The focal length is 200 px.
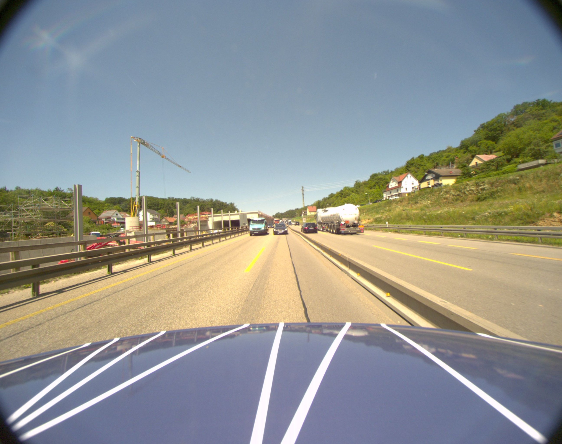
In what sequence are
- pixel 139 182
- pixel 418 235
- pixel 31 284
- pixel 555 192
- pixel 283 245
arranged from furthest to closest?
pixel 139 182 → pixel 555 192 → pixel 418 235 → pixel 283 245 → pixel 31 284

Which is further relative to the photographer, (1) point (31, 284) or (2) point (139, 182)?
(2) point (139, 182)

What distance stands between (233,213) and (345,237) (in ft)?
202

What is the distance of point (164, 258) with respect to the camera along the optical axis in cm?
1040

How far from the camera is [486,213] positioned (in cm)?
1749

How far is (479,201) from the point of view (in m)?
32.8

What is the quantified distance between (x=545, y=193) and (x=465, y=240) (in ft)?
84.0

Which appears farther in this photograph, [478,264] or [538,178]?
[538,178]

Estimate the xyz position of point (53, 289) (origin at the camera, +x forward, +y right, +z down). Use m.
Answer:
(5.73, -6.66, 1.88)

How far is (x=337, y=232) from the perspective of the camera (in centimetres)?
2184

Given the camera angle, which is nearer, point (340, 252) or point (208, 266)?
point (208, 266)

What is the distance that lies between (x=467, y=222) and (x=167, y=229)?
6291 cm

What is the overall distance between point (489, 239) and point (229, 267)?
15.2 m

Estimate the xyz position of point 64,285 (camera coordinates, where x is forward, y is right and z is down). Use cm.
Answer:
(604, -666, 187)

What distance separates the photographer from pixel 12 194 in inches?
2477

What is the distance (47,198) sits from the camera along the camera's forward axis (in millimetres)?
35156

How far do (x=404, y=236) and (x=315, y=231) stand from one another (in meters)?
9.33

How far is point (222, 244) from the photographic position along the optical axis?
1618 cm

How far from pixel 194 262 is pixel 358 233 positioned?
1541 cm

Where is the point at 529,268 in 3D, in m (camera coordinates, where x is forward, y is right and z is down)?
(6.13, 7.69, 1.38)

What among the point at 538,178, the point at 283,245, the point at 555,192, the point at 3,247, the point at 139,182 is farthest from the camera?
the point at 139,182

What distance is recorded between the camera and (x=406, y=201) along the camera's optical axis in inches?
1966

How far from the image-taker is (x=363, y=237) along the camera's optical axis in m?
18.0
